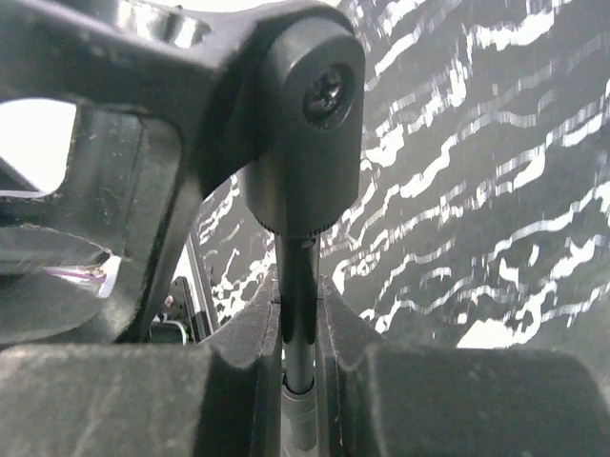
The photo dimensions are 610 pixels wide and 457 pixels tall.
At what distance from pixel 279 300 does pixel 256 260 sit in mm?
345

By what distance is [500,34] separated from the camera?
0.322 metres

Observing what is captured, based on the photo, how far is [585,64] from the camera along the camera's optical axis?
10.76 inches

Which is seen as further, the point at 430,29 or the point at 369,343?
the point at 430,29

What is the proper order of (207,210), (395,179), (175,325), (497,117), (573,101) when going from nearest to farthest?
(573,101) → (497,117) → (395,179) → (175,325) → (207,210)

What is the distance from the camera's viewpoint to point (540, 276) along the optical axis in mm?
258

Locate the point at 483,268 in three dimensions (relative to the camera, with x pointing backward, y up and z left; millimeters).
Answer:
(-284, -27, -136)

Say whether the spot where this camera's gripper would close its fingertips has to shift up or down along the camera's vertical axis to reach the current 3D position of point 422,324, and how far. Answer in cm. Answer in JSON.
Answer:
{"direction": "down", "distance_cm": 5.5}

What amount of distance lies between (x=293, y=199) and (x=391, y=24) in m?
0.409

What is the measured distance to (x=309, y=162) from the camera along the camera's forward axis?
0.075 meters

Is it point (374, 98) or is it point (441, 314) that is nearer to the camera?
point (441, 314)

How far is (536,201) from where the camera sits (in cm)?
27.1

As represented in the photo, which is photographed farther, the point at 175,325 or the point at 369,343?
the point at 175,325

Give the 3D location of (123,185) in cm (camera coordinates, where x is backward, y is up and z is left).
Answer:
(-6.0, 0.8, 3.0)

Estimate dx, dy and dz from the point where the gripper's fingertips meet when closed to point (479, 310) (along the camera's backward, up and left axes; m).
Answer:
(-0.129, -0.039, -0.132)

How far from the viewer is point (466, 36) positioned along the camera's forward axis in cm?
34.4

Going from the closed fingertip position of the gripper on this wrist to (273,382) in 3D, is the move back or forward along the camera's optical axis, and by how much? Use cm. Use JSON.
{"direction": "back", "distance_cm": 6.7}

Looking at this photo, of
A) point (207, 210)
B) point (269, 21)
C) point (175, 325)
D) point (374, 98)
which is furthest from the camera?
point (207, 210)

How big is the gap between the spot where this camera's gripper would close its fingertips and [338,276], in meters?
0.224

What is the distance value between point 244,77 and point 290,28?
14mm

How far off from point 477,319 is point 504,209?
0.086 metres

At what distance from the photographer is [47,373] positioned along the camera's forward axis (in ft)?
0.107

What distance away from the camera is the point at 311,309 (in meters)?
0.113

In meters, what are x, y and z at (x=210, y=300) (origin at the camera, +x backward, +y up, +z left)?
(-0.497, -0.091, 0.127)

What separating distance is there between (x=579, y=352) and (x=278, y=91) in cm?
26.5

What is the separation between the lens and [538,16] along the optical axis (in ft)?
0.997

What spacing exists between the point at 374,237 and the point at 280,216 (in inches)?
11.02
